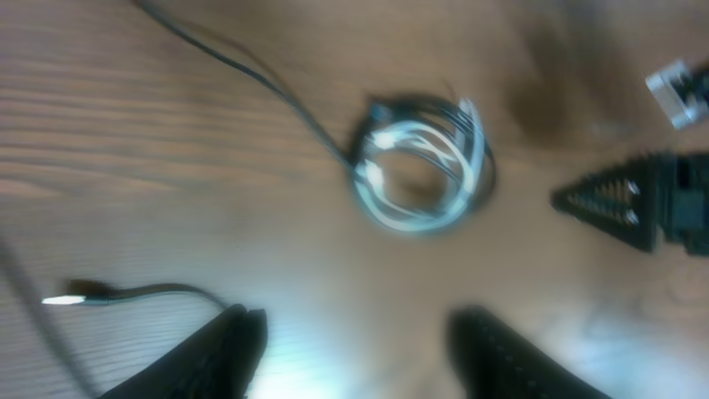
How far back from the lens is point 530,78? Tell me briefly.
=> Approximately 41.7cm.
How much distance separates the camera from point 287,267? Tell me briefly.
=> 31.3cm or so.
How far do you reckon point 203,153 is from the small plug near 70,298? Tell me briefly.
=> approx 14.0cm
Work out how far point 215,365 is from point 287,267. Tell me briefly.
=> Looks like 23.8cm.
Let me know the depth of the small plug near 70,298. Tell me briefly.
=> 25.6cm, roughly.
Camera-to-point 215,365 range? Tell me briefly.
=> The depth is 7.8cm.
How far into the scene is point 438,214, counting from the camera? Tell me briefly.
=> The depth is 36.5cm.
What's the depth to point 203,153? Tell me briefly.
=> 28.9cm.
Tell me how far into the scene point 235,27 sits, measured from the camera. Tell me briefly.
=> Depth: 29.8cm.
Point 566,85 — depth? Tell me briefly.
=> Its depth is about 43.9cm.
